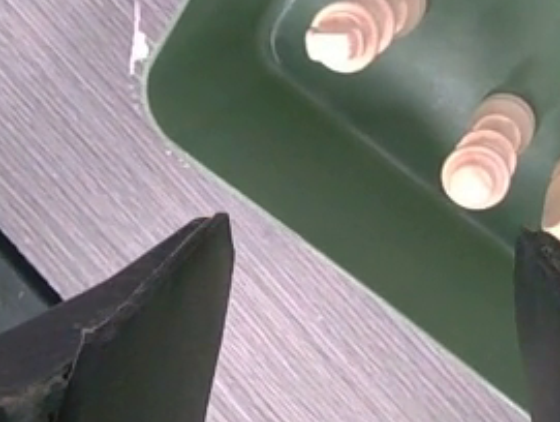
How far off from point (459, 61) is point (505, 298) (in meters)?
0.066

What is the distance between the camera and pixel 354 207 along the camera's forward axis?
0.690 feet

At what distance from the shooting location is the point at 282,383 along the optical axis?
289 millimetres

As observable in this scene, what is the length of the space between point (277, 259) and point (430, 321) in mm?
87

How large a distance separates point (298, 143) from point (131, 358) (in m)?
0.130

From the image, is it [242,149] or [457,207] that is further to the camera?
[457,207]

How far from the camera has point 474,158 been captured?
0.585ft

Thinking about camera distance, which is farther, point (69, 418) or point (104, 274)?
point (104, 274)

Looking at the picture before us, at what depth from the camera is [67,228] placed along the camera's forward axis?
11.78 inches

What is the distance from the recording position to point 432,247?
21.6 cm

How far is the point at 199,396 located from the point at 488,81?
0.126 meters

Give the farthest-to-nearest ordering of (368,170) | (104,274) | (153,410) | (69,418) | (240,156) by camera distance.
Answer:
(104,274)
(368,170)
(240,156)
(153,410)
(69,418)

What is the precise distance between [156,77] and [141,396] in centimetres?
10.3

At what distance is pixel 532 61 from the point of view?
20.7 cm

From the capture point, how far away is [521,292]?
0.443ft

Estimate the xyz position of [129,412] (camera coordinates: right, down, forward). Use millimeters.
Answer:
(-17, 23, 97)

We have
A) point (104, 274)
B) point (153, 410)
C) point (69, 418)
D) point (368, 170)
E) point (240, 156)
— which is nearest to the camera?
point (69, 418)

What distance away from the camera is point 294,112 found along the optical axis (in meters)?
0.231

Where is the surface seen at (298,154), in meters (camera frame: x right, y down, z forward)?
(0.005, -0.015, 0.216)

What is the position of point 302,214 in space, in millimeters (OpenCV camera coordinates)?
(6, 1, 196)

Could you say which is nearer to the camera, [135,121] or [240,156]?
[240,156]

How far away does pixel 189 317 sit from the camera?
4.83 inches

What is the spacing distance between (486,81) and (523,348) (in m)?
0.101
